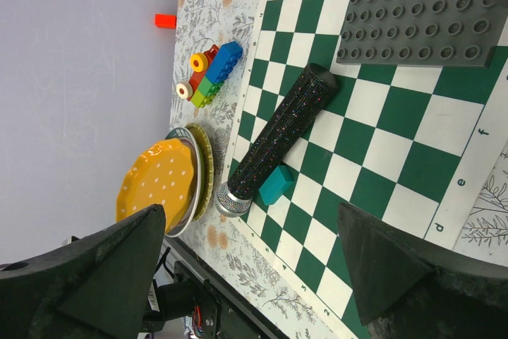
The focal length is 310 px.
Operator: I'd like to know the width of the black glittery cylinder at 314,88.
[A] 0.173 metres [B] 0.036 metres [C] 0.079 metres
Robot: [B]
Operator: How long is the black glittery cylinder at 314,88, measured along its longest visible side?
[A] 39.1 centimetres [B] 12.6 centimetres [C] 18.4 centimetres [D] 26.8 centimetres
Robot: [C]
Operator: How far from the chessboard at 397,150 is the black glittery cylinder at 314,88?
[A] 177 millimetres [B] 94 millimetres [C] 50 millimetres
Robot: [B]
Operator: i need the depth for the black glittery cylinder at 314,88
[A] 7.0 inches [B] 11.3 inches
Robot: [B]
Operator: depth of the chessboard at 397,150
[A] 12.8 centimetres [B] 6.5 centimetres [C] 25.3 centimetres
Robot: [C]
